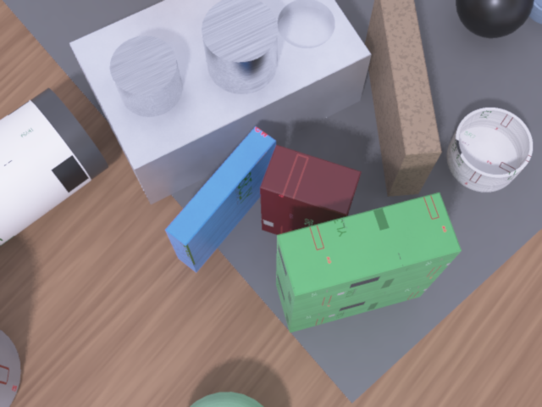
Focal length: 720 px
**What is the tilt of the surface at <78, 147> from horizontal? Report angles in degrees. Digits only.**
47

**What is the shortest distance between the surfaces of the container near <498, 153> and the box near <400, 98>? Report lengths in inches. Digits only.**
1.0

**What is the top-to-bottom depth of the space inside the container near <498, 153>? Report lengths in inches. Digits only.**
1.0

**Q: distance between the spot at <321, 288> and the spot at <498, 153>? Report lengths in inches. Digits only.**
8.7

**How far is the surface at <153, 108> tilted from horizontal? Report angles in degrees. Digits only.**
90

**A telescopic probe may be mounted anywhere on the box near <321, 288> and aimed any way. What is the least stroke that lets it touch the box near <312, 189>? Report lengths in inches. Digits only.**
0.4

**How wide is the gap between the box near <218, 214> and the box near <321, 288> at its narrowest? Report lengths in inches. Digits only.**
1.9

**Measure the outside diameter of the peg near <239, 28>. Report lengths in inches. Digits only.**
1.9

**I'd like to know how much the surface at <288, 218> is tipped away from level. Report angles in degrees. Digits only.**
90

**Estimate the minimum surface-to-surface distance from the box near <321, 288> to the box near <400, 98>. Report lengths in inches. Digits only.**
1.6

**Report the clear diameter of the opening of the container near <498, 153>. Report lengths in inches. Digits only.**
1.9

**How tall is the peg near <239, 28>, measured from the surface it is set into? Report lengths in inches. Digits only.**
1.6

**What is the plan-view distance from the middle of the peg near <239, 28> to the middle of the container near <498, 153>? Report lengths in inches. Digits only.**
7.1

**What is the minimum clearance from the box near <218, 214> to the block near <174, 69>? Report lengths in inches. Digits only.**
0.4

